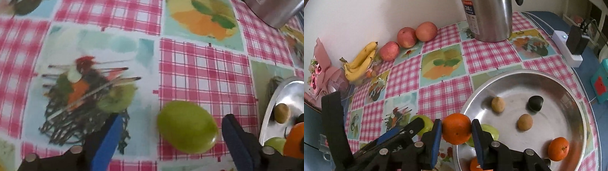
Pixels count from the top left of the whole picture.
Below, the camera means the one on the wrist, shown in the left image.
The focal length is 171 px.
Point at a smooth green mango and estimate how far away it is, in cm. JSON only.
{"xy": [186, 126], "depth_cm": 11.8}
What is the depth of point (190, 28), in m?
0.204
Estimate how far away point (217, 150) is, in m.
0.152
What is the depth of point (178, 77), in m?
0.171
